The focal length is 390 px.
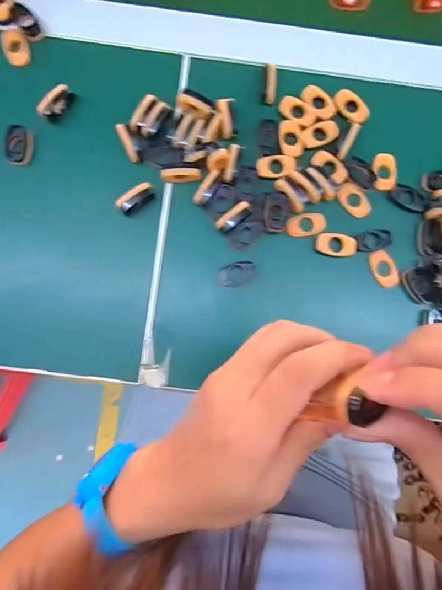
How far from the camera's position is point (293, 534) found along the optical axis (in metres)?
0.229

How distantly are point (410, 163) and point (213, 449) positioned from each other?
735 mm

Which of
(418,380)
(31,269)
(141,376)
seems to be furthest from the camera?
(31,269)

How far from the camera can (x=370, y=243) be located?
13.69 inches

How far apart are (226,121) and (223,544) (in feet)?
1.015

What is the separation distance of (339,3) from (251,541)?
44.6 cm

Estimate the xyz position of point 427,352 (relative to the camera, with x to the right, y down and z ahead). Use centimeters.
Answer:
(7.6, 2.1, 14.4)

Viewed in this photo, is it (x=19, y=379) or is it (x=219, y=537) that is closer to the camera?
(x=219, y=537)

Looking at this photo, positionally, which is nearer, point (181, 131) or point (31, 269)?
point (181, 131)

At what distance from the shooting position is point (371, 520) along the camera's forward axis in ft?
0.743

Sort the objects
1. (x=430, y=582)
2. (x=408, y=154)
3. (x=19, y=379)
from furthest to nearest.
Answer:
(x=19, y=379) > (x=408, y=154) > (x=430, y=582)

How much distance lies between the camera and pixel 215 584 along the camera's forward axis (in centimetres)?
19.3

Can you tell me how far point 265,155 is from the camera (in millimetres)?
342

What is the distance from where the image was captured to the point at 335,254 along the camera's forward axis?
1.108ft

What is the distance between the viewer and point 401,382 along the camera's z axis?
143 mm

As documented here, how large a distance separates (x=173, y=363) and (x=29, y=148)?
0.746 feet

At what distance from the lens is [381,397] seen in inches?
5.79

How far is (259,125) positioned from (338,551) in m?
0.319

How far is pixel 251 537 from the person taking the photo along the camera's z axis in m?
0.222

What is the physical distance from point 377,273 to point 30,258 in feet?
1.373

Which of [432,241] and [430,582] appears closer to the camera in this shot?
[430,582]

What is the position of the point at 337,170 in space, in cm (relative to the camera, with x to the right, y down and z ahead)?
(10.1, -10.8, 33.8)

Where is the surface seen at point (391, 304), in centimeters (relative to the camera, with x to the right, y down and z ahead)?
(14.9, 0.8, 34.0)
